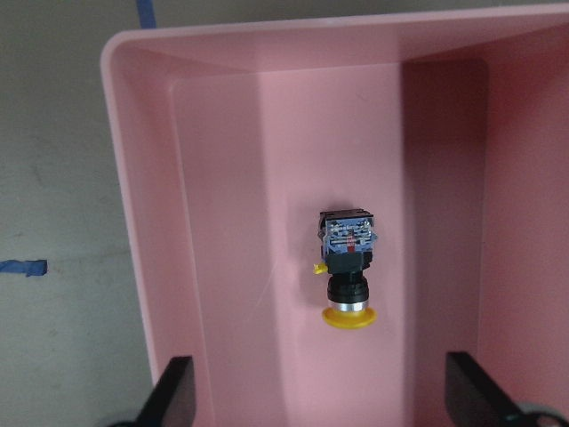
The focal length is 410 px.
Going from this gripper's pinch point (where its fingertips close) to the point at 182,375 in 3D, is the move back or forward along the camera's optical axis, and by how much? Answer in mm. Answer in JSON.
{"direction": "back", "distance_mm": 29}

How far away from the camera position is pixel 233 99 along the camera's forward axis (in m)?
0.276

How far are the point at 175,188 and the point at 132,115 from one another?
0.078 m

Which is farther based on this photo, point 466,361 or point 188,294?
point 188,294

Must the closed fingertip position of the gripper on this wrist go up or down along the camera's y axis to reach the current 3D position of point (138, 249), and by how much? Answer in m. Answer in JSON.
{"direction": "up", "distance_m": 0.041}

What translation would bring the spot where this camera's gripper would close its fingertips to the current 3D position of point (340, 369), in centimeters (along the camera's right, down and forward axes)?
(3.1, 6.5, 16.6)

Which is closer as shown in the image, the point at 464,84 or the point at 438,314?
the point at 464,84

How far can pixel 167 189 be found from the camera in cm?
25.3

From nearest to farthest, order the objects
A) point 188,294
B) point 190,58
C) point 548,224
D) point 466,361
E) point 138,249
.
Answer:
point 466,361, point 138,249, point 190,58, point 548,224, point 188,294

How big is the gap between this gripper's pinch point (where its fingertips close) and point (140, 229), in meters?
0.105

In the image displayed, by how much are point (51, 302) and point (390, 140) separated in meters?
0.272

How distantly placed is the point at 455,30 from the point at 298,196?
0.465ft

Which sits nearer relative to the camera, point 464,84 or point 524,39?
point 524,39

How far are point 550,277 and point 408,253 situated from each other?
0.093 m

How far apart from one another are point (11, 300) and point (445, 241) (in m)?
0.322

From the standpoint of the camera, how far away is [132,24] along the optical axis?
265 millimetres

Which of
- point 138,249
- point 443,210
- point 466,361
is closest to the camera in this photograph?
point 466,361

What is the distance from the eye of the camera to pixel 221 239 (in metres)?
0.295

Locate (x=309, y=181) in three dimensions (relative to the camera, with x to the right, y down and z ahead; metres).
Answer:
(0.017, -0.023, 0.292)

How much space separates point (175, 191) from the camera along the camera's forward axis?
27.2cm

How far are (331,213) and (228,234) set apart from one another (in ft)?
0.245

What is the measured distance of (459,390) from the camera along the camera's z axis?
13.4 centimetres

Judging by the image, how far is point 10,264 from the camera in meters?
0.293

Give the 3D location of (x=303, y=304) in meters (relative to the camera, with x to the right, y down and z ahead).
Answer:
(0.014, 0.068, 0.312)

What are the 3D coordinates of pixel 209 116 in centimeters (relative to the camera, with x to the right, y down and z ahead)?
(-5.1, -6.6, 27.7)

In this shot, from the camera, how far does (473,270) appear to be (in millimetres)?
316

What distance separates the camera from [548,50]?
227mm
